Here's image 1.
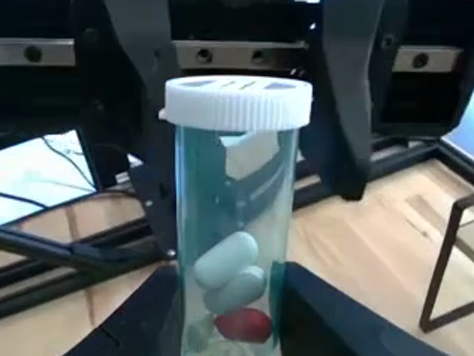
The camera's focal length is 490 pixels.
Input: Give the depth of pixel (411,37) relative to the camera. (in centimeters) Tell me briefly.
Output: Roughly 17.9 centimetres from the viewpoint.
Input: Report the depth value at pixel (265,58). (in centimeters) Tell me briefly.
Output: Somewhere near 16.3 centimetres.
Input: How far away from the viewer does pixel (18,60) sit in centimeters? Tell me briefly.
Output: It's 15.7 centimetres away.
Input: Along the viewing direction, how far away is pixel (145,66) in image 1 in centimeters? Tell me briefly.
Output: Its depth is about 13.9 centimetres.
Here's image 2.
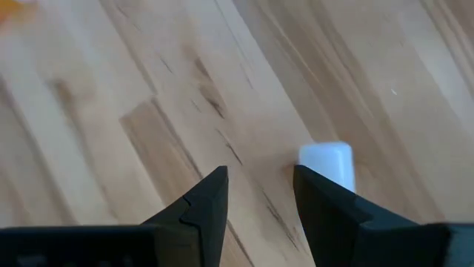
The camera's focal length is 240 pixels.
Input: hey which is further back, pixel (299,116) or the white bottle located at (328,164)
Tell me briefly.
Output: pixel (299,116)
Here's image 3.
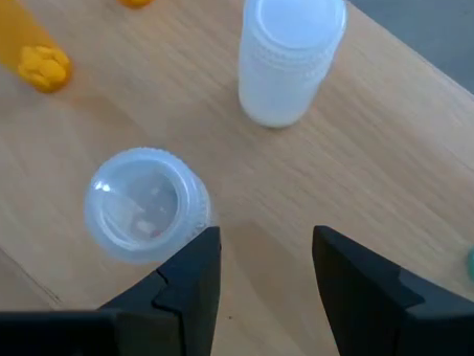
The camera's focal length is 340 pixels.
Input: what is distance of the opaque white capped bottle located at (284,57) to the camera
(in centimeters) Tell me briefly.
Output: Looks like 10.7 centimetres.
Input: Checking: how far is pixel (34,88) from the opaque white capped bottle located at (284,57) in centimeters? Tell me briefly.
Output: 12.2 centimetres
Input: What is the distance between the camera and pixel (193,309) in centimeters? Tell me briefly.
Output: Looks like 6.7 centimetres.
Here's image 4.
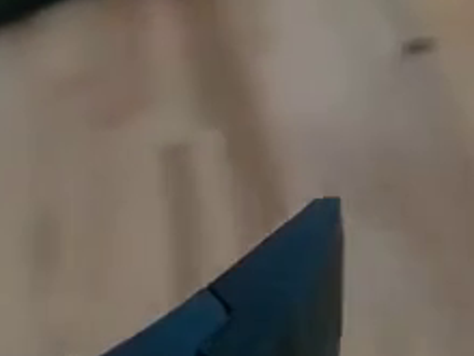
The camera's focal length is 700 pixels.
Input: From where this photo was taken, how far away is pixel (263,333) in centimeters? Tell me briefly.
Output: 6.7 centimetres or so.
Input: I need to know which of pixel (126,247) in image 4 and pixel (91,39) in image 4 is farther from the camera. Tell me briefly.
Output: Pixel (91,39) in image 4 sits farther back.
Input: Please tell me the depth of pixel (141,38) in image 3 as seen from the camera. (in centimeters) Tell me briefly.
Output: It's 16.7 centimetres away.
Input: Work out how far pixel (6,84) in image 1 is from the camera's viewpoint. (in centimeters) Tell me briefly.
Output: Somewhere near 16.1 centimetres.
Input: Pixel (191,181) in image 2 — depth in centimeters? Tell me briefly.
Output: 19.6 centimetres or so.
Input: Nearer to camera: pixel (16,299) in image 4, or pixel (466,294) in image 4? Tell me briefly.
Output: Pixel (466,294) in image 4 is closer.
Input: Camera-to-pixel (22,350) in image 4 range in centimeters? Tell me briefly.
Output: The depth is 51.1 centimetres.
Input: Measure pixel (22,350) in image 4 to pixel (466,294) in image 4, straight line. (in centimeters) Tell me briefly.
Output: ~29.6 centimetres
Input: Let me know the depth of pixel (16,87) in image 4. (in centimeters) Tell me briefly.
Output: Looks like 66.5 centimetres.
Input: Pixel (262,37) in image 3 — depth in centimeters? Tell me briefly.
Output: Around 10.5 centimetres.
